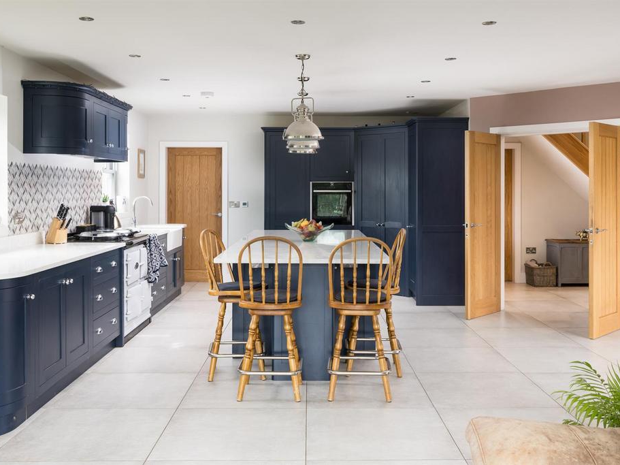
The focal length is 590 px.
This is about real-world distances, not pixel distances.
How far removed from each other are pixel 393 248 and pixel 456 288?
3373mm

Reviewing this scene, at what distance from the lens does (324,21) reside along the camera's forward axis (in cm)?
390

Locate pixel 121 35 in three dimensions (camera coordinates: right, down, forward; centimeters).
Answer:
(-136, -142, 422)

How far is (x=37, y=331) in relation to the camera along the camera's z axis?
132 inches

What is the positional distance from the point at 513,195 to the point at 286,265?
574cm

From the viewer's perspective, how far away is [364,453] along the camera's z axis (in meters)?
2.87

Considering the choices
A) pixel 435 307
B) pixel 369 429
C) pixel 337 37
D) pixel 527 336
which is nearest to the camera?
pixel 369 429

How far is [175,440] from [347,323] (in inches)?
69.8

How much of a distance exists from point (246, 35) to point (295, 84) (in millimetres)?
1897

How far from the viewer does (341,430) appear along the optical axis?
10.4 feet

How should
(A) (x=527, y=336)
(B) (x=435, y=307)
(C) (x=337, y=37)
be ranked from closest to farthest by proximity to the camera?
(C) (x=337, y=37), (A) (x=527, y=336), (B) (x=435, y=307)

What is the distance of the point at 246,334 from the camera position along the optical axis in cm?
437

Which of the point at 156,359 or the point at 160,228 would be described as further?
the point at 160,228

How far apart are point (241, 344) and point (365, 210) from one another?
379cm

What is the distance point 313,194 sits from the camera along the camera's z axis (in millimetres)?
8000

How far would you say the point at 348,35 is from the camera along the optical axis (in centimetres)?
424

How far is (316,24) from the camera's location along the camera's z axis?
396 centimetres

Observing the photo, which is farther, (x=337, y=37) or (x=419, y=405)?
(x=337, y=37)

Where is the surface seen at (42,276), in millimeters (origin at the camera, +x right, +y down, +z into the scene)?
(-1564, 255, 3419)

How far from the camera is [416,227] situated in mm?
6997

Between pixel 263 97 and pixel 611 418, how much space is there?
18.6 ft

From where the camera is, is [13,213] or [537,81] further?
[537,81]

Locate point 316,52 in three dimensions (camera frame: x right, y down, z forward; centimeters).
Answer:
(5, -144, 469)
